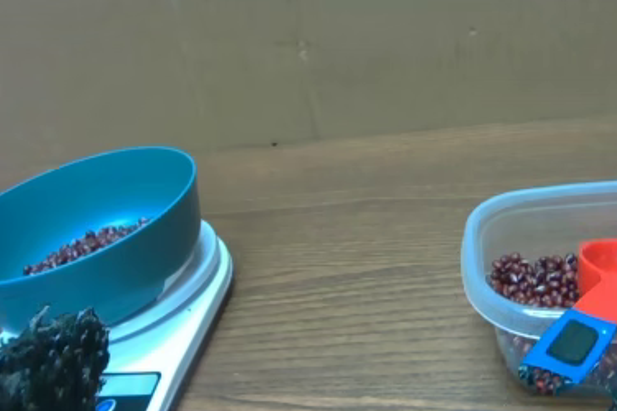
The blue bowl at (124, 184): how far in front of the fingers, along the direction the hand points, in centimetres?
31.6 centimetres.
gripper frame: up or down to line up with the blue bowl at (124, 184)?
Move the gripper down.
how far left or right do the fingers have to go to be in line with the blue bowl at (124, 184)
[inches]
Maybe 8.2 inches to the left.
